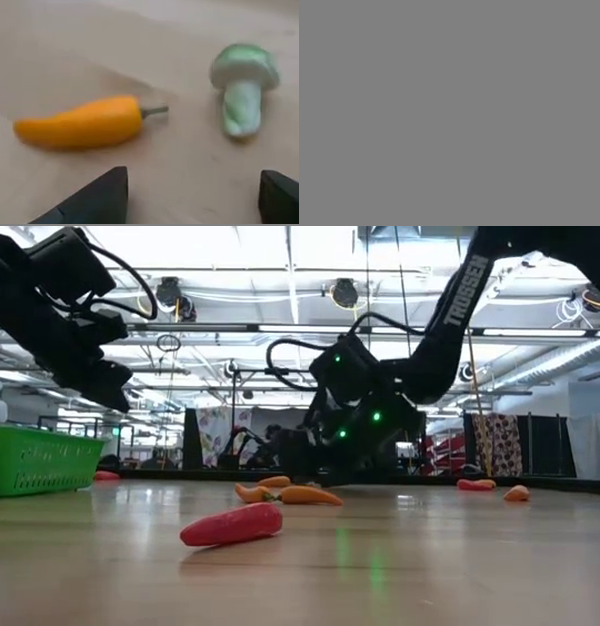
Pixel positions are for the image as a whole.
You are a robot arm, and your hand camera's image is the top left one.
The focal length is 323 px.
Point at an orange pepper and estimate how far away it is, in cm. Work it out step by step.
Position in the image: (81, 123)
Opposite edges: (26, 143), (168, 106)
Span in the image = √((168 − 26)² + (143 − 106)²) = 147 px
Actual span ≈ 5.6 cm
Distance = focal length × actual span ÷ span in the image = 323 × 5.6 ÷ 147 = 12.3 cm
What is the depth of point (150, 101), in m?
0.132
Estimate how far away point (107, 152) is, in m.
0.118
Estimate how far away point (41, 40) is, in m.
0.167
